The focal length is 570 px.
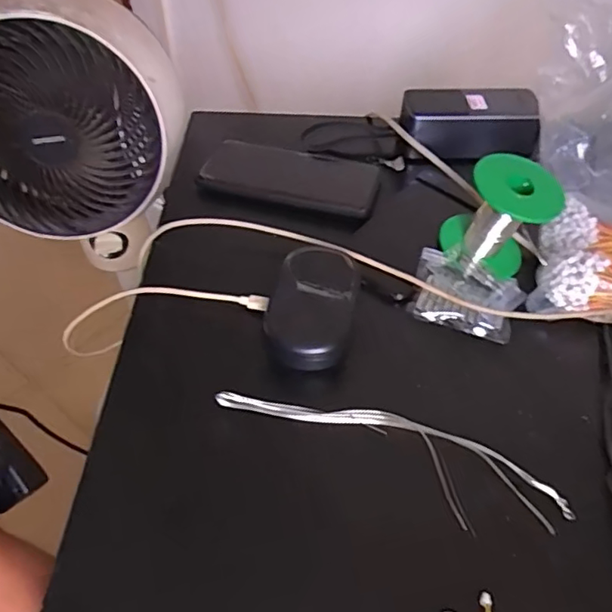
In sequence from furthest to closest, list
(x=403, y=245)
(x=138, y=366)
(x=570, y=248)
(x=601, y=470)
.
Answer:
1. (x=403, y=245)
2. (x=570, y=248)
3. (x=138, y=366)
4. (x=601, y=470)

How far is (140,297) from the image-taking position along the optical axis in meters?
0.432

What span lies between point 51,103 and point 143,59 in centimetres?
9.6

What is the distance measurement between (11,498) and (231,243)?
0.800 feet

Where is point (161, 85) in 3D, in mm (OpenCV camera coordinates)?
(-143, -217, 566)

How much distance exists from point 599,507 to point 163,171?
19.63 inches

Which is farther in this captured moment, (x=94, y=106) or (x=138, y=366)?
(x=94, y=106)

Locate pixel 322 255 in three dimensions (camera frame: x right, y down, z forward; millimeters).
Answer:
(12, -37, 428)

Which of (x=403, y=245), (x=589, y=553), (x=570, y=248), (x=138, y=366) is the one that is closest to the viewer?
(x=589, y=553)

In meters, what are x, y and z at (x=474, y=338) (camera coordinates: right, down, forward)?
(0.124, 0.024, 0.421)

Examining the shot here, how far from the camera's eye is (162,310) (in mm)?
424

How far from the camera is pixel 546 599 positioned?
30.7cm

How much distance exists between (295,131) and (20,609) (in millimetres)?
439

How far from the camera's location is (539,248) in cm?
46.0

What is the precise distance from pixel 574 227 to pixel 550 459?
17.9 centimetres

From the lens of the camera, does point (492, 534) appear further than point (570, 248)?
No

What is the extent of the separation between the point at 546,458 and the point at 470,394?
6.2cm

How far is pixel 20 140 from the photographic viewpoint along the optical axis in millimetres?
553

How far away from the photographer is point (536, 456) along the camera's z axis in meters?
0.367

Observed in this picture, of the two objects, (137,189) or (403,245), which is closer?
(403,245)

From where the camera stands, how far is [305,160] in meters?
0.554

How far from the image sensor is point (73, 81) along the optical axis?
534mm

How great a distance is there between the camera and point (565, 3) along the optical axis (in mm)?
490
